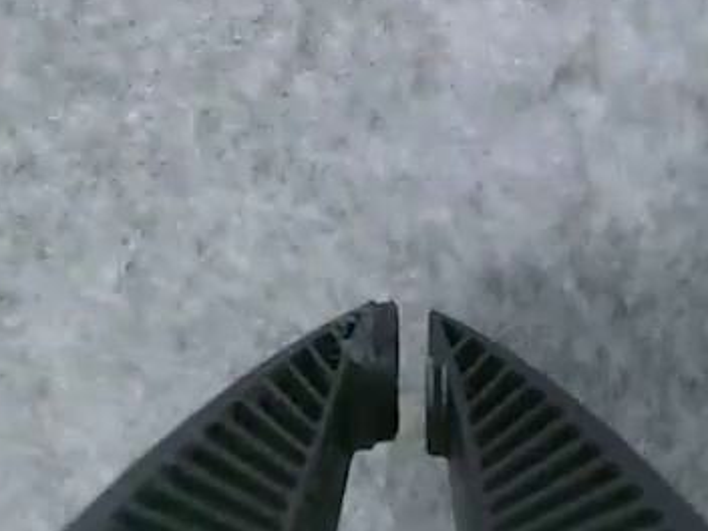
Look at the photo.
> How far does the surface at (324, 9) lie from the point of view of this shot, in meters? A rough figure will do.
0.18 meters
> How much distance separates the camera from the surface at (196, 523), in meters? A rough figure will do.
0.09 meters
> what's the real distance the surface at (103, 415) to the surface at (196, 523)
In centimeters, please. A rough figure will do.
8 centimeters
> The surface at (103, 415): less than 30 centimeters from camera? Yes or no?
Yes
